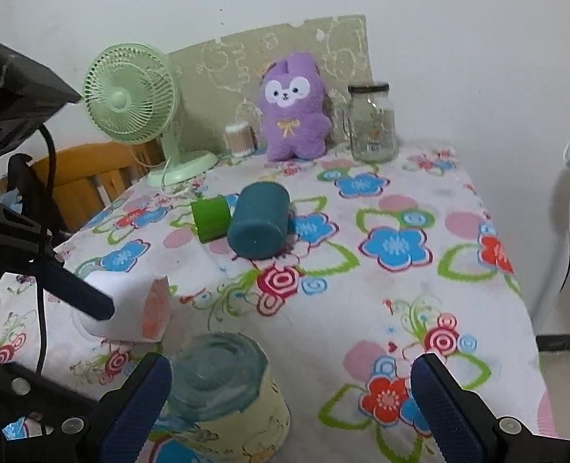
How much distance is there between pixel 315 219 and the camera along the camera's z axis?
1.393 feet

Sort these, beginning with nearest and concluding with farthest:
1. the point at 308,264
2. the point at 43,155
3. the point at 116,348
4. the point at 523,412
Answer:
the point at 523,412 → the point at 116,348 → the point at 308,264 → the point at 43,155

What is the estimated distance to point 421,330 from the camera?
0.789 feet

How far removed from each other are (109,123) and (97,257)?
0.300m

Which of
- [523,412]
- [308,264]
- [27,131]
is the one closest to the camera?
[27,131]

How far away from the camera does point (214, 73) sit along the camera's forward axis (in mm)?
700

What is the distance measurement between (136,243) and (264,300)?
269 millimetres

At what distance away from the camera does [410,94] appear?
24.14 inches

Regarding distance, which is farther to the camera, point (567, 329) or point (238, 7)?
point (567, 329)

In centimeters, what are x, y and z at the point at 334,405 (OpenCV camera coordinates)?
(3.4, 11.8, 20.0)

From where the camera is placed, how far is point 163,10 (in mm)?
628

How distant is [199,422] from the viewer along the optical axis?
0.451 ft

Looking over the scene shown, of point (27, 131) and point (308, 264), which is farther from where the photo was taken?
point (308, 264)

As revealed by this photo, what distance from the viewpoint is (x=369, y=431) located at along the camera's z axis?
0.177 meters

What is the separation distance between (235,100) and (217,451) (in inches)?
28.52

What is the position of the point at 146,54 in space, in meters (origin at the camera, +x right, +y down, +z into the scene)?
(-0.257, -0.339, 0.514)

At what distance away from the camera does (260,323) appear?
0.283 m

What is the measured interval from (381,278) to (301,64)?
0.502 meters

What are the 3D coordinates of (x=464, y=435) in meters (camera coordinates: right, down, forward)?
(0.047, 0.052, 0.064)

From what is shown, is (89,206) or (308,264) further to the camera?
(89,206)

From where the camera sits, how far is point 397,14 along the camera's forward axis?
531mm

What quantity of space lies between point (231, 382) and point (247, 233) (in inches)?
8.26

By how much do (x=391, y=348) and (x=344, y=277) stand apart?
96mm
